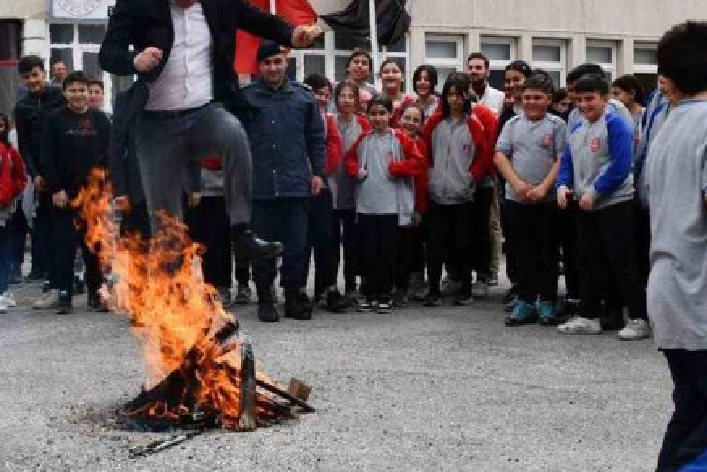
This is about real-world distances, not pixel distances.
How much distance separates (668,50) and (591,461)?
7.71 feet

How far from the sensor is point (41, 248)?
14047 millimetres

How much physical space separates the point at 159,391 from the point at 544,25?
25575mm

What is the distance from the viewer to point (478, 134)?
13.5m

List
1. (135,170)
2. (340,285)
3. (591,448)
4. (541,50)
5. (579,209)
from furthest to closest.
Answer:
(541,50), (340,285), (579,209), (135,170), (591,448)

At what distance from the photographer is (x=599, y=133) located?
461 inches

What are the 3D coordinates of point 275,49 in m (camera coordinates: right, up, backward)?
(-0.66, 1.58, -12.28)

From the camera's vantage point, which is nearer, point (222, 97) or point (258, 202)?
point (222, 97)

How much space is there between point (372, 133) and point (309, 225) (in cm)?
105

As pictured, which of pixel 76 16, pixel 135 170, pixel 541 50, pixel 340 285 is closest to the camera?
pixel 135 170

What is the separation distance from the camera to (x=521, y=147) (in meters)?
12.7

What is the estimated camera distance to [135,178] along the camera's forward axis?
349 inches

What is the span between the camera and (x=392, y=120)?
13.7 metres

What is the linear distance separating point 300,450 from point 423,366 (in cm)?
286

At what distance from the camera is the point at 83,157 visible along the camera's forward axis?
13.1 meters

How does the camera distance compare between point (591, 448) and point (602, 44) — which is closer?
point (591, 448)

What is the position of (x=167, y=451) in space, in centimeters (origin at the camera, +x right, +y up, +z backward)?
(-92, -107, -720)

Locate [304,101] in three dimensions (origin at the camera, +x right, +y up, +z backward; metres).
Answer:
(-0.43, 1.20, -12.96)

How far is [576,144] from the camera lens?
39.2ft

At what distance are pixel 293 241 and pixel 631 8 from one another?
22536 mm

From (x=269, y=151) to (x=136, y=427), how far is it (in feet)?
17.0

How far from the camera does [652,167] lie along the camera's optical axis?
219 inches

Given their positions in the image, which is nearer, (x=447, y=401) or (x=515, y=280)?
(x=447, y=401)
